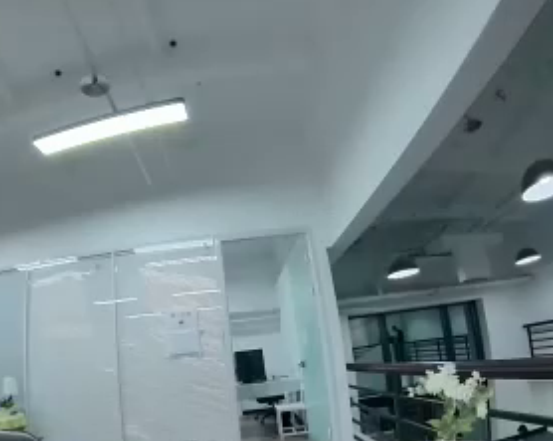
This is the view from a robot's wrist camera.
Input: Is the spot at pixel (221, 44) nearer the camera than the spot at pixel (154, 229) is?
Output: Yes.
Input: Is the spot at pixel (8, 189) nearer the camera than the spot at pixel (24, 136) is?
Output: No.
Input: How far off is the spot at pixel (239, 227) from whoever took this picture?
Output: Around 2.94 metres.
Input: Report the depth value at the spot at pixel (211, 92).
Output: Estimated at 2.78 metres.
